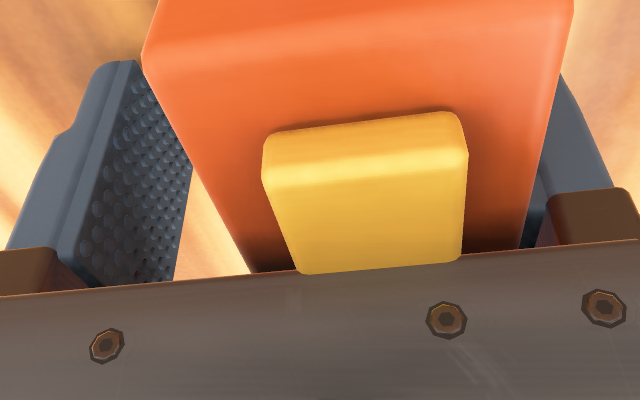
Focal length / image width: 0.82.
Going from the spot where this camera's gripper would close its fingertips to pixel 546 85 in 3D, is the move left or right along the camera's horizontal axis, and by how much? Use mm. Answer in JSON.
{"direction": "right", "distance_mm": 26}

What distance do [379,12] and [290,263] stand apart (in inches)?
1.72

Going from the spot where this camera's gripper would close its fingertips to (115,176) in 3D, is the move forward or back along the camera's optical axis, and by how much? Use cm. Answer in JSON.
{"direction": "back", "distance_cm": 2.5}

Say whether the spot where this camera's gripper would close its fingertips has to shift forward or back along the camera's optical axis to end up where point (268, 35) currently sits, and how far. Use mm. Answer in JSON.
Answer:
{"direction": "back", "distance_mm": 77}

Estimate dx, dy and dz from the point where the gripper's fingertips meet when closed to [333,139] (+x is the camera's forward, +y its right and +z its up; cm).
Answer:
(-7.3, 0.4, -1.9)

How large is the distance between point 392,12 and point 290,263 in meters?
0.04

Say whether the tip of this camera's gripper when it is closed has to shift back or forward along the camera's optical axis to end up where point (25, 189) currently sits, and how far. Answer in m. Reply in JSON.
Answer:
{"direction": "forward", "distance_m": 0.038}

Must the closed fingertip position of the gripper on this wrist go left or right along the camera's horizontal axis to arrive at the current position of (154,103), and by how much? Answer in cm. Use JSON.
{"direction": "left", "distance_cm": 3.7}

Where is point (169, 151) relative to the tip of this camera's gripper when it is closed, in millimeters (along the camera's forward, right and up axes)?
(3, -35, -13)

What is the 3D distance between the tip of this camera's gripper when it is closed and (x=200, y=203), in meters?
0.06

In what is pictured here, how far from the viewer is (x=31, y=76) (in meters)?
0.13

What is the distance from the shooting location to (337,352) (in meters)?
0.06

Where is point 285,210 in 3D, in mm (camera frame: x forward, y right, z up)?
(58, -4, -1)

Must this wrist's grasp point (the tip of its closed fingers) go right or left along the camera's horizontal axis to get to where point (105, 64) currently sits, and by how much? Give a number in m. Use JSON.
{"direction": "left", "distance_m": 0.045}

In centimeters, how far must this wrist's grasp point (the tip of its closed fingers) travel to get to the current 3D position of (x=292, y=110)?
7.3

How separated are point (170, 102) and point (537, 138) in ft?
0.14

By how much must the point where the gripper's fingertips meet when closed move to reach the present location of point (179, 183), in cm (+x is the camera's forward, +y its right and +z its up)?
(0.7, -3.4, -2.1)

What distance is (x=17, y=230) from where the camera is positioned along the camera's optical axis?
9.2 cm

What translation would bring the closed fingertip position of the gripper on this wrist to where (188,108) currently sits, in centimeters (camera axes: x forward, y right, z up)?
(-7.2, -1.2, -1.5)

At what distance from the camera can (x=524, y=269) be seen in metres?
0.07
